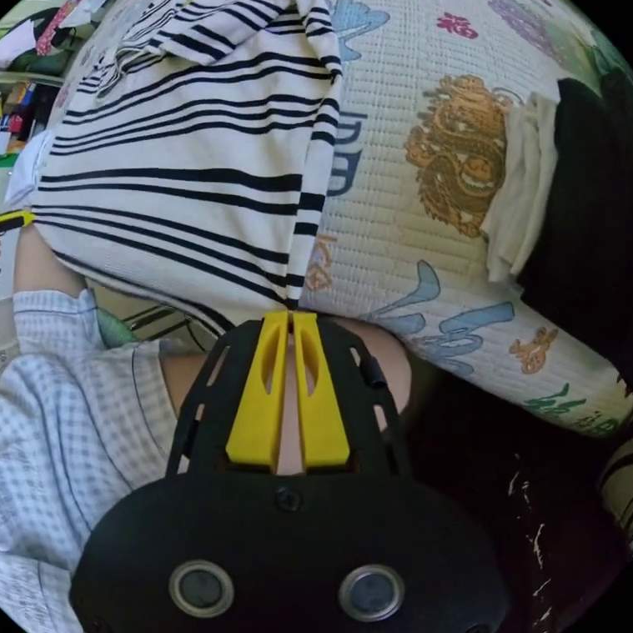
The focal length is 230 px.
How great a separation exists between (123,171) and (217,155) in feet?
0.54

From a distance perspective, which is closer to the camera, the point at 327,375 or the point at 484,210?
the point at 327,375

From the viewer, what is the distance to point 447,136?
136 mm

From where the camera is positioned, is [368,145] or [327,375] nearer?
[327,375]

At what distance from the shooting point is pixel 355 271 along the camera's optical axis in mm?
190

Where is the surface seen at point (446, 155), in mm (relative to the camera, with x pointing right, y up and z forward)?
(103, 123, 142)

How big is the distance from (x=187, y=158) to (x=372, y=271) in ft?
0.72

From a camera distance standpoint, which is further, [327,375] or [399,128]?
[399,128]

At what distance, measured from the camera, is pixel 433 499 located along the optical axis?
4.4 cm

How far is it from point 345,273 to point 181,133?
0.770 ft

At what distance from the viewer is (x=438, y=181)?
0.492ft

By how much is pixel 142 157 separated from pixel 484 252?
14.86 inches

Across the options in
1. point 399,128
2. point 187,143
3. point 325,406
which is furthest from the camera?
point 187,143

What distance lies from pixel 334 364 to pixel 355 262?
11.9 cm

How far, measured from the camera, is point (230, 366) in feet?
0.27

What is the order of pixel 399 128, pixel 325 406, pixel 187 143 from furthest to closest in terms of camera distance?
pixel 187 143
pixel 399 128
pixel 325 406

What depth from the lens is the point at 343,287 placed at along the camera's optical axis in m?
0.20

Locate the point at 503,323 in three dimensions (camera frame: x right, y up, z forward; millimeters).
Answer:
(164, -5, 170)

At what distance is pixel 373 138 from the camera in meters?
0.15

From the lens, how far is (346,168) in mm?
164

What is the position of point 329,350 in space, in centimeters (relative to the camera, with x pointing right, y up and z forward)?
(0.5, -1.4, 9.3)

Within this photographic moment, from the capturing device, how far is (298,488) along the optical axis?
4.6 centimetres

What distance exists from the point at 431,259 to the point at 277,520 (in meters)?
0.18
